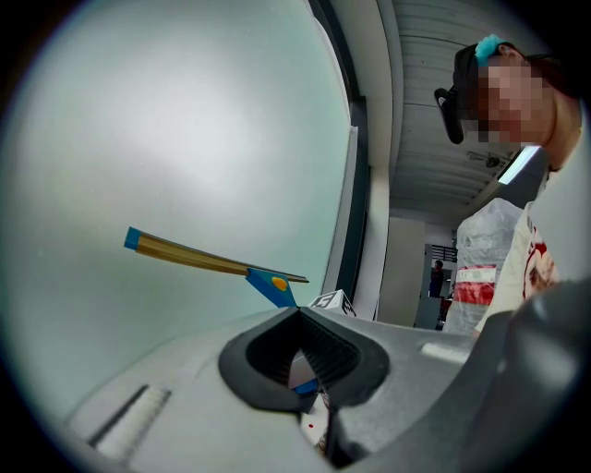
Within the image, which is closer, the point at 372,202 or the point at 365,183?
the point at 365,183

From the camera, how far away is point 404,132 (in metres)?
1.17

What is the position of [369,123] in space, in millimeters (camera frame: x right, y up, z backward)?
(716, 1117, -1048)

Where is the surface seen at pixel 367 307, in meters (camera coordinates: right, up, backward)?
(0.703, -0.698, -1.205)

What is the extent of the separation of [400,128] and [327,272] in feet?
5.50

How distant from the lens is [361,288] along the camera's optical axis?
1.28m

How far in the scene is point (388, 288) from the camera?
3.931ft

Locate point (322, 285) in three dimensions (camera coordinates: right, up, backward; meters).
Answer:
(0.105, -0.196, -0.543)

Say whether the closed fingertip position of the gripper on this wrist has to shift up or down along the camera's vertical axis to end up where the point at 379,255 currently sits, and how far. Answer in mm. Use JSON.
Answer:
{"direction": "down", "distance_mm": 139}

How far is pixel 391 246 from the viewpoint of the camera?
128.7 cm

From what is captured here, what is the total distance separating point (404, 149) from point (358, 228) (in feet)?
5.82

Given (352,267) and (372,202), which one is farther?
(372,202)

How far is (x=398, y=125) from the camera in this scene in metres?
1.01

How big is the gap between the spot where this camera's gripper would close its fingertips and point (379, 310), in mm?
1498

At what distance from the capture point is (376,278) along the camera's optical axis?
4.122 feet

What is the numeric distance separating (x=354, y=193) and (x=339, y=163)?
0.526ft

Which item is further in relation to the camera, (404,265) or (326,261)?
(404,265)

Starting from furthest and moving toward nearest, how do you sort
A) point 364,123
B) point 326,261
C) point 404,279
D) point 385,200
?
point 385,200, point 404,279, point 364,123, point 326,261

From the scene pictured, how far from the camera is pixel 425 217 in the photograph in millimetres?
2130

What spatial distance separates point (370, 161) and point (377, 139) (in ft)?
1.09

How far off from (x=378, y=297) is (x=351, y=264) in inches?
38.30

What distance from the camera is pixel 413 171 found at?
1636 millimetres

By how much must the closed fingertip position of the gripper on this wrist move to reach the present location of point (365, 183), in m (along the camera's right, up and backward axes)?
(0.342, 0.328, -0.537)

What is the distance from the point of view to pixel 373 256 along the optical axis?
132.7 centimetres

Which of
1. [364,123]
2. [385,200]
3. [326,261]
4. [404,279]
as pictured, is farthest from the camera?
[385,200]

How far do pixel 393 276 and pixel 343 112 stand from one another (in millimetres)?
1437
